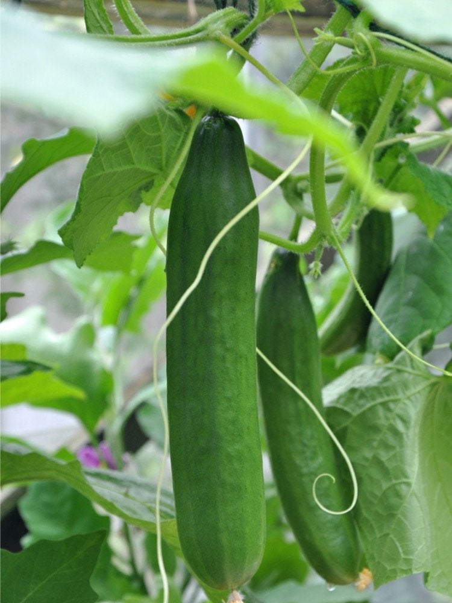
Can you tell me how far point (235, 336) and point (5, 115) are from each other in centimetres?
150

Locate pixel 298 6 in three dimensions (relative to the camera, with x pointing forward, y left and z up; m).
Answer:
(0.47, -0.04, 0.18)

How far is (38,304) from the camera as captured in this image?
6.28 ft

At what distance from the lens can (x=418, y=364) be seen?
0.66 m

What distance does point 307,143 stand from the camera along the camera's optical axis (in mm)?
362

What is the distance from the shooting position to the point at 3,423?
193cm

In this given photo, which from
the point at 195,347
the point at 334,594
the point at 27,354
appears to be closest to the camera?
the point at 195,347

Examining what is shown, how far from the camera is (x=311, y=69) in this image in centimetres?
50

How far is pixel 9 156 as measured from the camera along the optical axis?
1.75m

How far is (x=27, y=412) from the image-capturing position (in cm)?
198

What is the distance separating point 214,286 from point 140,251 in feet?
2.32

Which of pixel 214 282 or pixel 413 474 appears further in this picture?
pixel 413 474

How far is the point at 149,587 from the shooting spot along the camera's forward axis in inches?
43.6

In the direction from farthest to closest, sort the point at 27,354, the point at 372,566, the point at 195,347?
1. the point at 27,354
2. the point at 372,566
3. the point at 195,347

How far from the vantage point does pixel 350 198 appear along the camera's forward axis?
1.97ft

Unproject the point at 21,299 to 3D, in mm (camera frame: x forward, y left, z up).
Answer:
(1903, 493, 4)

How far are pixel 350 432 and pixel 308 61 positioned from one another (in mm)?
310

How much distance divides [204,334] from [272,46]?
4.92ft

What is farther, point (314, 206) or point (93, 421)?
point (93, 421)

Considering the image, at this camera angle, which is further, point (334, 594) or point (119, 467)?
point (119, 467)

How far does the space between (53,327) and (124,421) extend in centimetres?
80

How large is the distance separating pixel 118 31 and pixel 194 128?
118 cm

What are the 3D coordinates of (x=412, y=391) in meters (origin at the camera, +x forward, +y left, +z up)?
(0.65, -0.15, -0.07)
